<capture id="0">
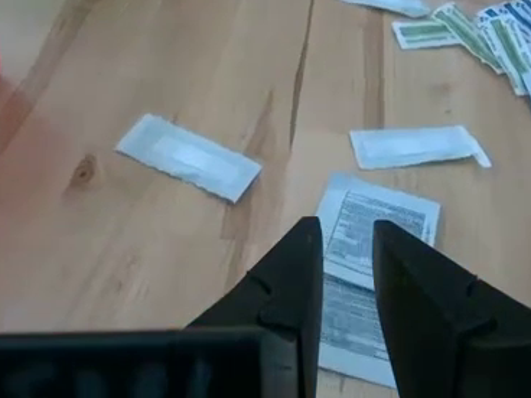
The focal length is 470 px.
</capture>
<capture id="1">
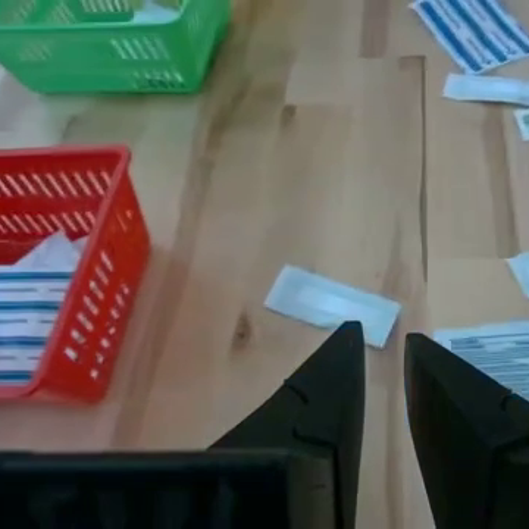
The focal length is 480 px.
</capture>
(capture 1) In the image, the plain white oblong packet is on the right.
